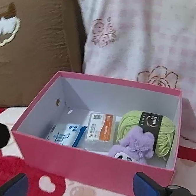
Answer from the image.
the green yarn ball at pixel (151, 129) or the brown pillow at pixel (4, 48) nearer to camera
the green yarn ball
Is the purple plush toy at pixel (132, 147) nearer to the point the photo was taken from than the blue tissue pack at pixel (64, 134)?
yep
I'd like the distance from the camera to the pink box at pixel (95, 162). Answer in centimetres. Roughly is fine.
around 33 centimetres
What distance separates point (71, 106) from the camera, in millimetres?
around 568 millimetres
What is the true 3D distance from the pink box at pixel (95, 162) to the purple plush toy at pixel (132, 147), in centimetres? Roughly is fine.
around 9 centimetres
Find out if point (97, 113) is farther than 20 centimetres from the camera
yep
